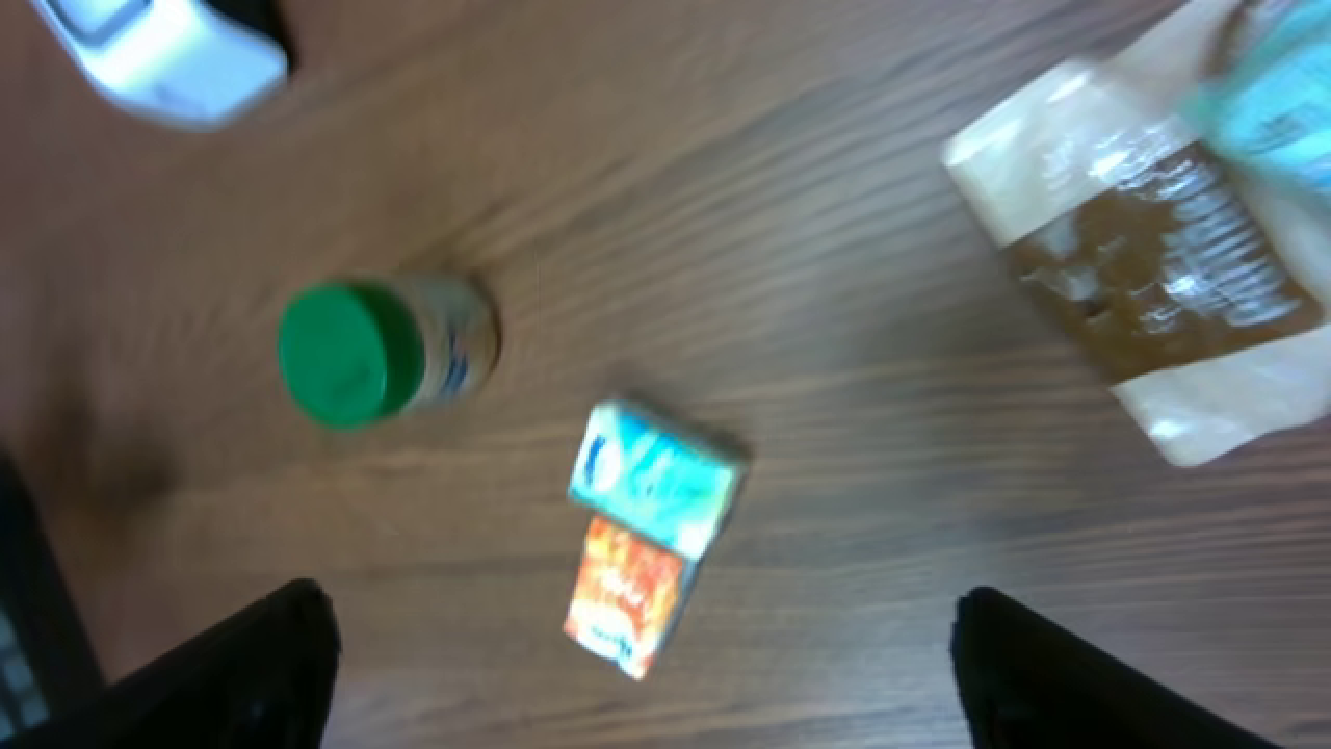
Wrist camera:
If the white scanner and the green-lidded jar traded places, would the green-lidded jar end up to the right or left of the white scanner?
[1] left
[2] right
1
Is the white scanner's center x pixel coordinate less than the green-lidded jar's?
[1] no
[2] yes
2
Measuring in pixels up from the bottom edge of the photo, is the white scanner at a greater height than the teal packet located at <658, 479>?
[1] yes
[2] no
1
